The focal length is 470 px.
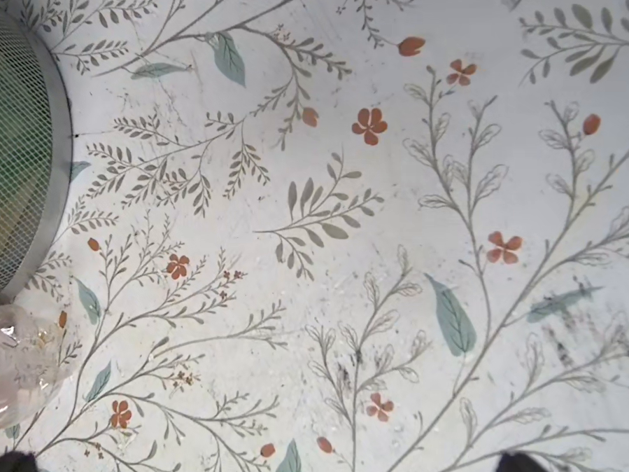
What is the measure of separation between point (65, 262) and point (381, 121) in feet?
0.696

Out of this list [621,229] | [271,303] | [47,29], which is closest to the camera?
[621,229]

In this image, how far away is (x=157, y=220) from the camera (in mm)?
269

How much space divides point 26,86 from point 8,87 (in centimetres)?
1.5

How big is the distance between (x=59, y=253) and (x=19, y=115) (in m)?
0.084

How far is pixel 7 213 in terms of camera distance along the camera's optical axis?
0.258 metres

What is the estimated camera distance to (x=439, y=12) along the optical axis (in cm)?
22.3

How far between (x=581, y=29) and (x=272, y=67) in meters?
0.141

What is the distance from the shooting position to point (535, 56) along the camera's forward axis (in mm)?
210

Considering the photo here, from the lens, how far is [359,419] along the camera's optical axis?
0.230 meters

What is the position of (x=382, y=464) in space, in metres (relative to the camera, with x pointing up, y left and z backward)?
(-0.098, -0.029, -0.226)

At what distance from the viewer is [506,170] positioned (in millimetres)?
213

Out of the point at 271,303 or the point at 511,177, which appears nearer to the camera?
the point at 511,177

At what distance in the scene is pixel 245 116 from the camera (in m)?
0.253

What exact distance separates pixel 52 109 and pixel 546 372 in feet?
0.972

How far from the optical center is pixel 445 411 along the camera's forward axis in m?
0.218

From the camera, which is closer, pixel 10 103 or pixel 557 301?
pixel 557 301

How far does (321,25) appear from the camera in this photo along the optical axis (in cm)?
24.1

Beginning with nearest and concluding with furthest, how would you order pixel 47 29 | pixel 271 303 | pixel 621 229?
pixel 621 229
pixel 271 303
pixel 47 29

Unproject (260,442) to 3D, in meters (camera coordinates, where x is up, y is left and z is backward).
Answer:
(-0.098, 0.029, -0.245)

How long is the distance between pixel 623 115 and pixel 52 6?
335mm

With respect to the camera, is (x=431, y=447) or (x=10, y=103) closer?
(x=431, y=447)

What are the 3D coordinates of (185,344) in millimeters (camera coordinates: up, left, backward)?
(-56, 73, -260)
